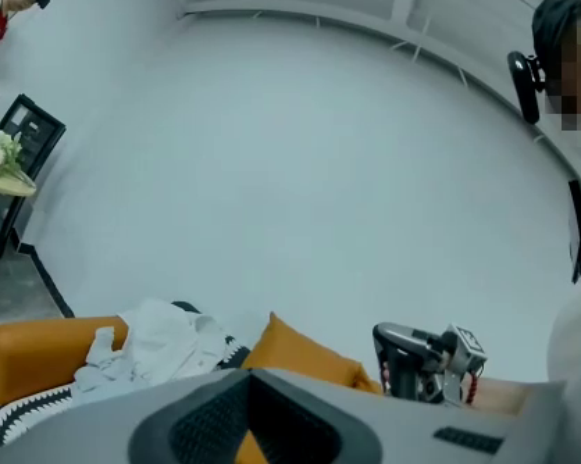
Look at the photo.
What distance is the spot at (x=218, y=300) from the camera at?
0.720m
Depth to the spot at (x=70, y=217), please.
0.890m
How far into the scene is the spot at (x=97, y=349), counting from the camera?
0.309m
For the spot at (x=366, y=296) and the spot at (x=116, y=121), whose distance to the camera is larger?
the spot at (x=116, y=121)
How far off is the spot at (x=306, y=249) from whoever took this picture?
0.774m
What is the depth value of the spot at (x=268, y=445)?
0.073m
